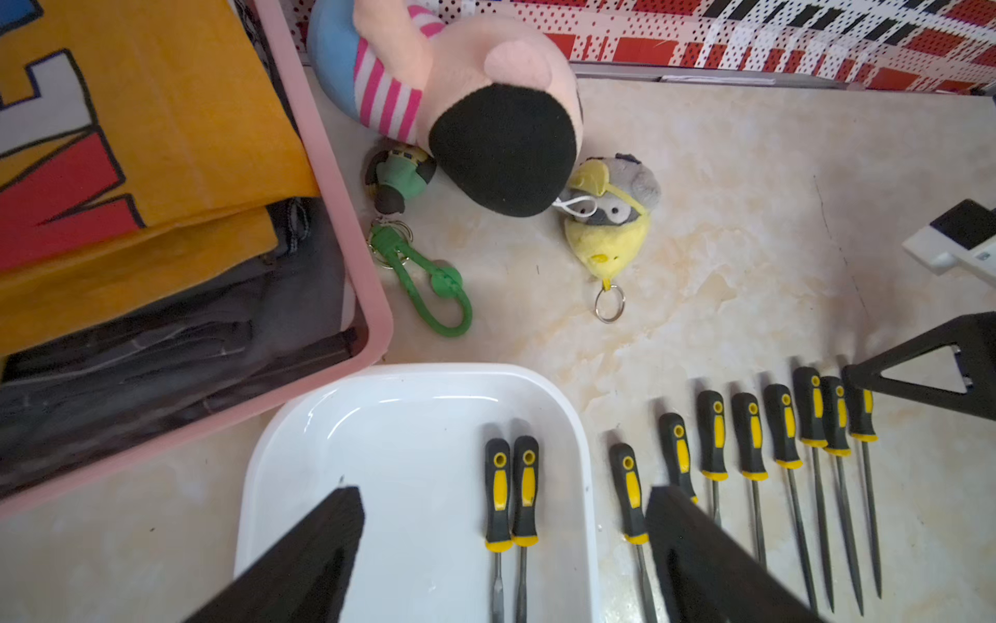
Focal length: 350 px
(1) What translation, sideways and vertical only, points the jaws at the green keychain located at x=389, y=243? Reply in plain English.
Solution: Jog 7.8 cm to the left and 1.7 cm up.
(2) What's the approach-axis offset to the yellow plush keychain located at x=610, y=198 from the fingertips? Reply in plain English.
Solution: About 18.4 cm, forward only.
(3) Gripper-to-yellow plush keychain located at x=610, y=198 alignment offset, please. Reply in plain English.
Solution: Adjust 7.4 cm to the right and 4.2 cm up.
